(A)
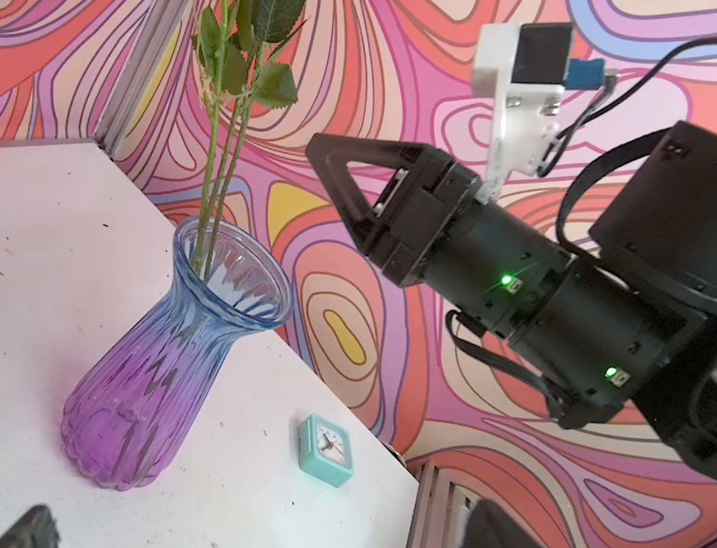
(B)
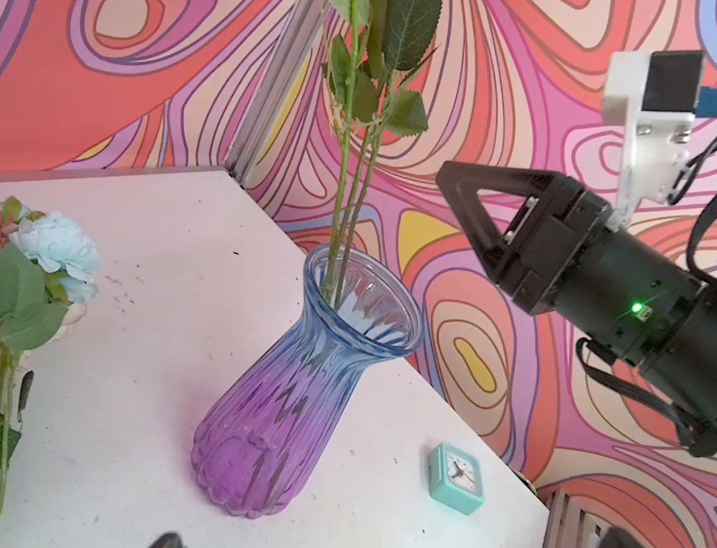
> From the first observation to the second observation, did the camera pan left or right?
left
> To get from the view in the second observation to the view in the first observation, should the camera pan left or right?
right
